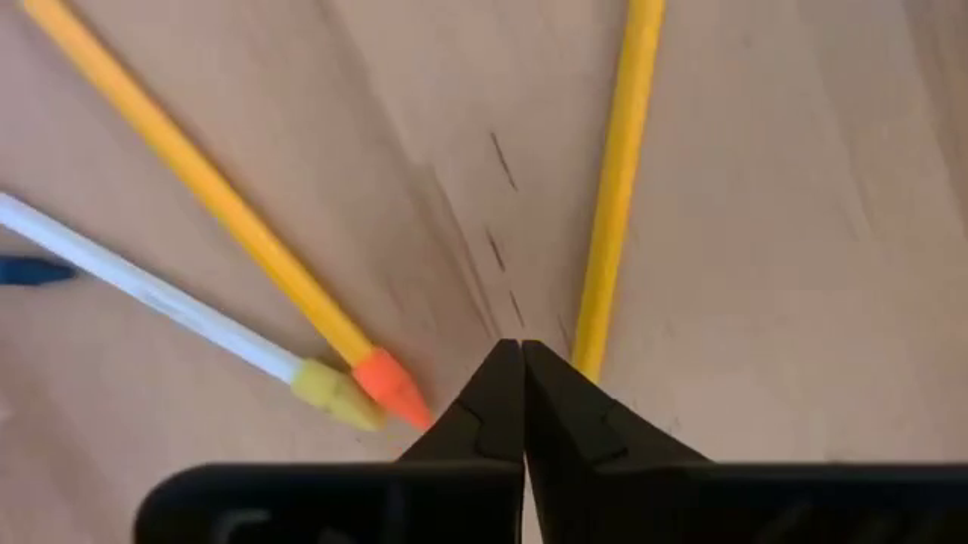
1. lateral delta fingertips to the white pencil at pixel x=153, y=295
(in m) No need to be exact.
0.10m left
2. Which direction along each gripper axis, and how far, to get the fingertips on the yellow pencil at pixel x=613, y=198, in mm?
20mm right, then 32mm up, then 17mm forward
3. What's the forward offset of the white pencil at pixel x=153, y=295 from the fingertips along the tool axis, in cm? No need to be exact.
2cm
